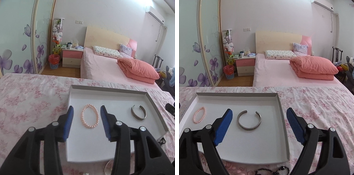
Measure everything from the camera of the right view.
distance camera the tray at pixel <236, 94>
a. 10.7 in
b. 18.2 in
a
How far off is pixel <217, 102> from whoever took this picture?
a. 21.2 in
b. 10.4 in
b
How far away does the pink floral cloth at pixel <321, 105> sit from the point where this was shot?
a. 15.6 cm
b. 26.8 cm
b
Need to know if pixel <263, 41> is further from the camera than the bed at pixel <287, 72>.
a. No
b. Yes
b
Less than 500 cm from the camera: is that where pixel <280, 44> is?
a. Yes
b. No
a
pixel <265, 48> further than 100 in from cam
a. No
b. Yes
a
